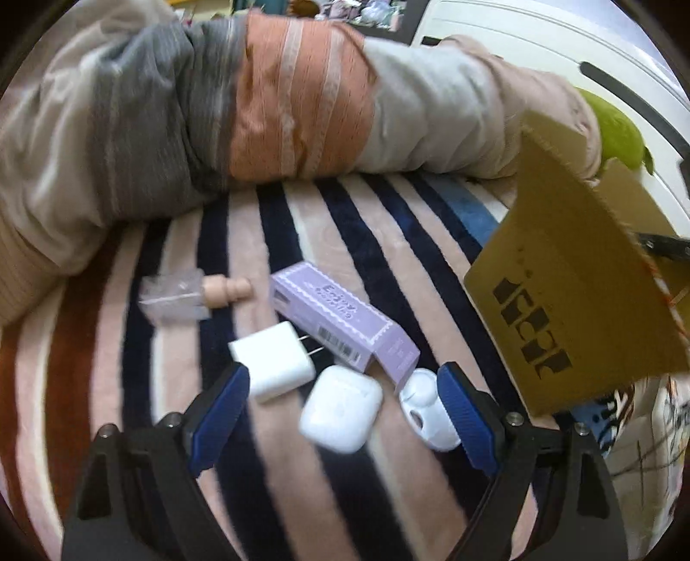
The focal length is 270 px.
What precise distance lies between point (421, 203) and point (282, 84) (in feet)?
0.712

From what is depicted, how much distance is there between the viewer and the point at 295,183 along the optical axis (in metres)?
0.304

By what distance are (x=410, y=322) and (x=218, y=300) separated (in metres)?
0.150

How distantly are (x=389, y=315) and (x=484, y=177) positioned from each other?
303 mm

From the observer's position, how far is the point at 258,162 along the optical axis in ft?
0.766

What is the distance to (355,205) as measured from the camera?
0.290 metres

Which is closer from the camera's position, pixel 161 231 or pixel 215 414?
pixel 215 414

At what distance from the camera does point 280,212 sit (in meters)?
0.267

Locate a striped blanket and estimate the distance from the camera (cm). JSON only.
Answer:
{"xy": [301, 225], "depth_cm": 25.9}

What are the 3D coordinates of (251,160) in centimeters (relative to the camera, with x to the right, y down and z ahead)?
(-9.3, -13.0, 22.9)

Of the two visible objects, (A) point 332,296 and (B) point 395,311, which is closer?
(A) point 332,296

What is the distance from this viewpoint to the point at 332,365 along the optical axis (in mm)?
179

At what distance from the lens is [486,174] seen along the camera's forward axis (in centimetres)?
33.0

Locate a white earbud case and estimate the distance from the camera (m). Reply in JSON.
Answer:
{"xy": [340, 409], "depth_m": 0.147}

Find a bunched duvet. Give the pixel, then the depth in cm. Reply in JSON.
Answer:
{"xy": [258, 108], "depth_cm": 19.1}

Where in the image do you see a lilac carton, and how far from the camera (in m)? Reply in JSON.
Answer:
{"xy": [340, 325], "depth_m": 0.156}

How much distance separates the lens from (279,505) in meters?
0.118

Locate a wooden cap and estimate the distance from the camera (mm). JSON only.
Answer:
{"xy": [215, 292], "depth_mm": 177}

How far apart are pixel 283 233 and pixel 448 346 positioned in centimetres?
18.1

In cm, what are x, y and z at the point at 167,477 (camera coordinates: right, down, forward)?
(-4.5, 4.7, 4.3)

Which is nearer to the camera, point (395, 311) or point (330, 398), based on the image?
point (330, 398)

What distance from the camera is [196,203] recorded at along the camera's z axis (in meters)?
0.248

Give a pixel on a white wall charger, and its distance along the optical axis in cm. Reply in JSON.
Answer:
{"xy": [276, 360], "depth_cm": 15.4}
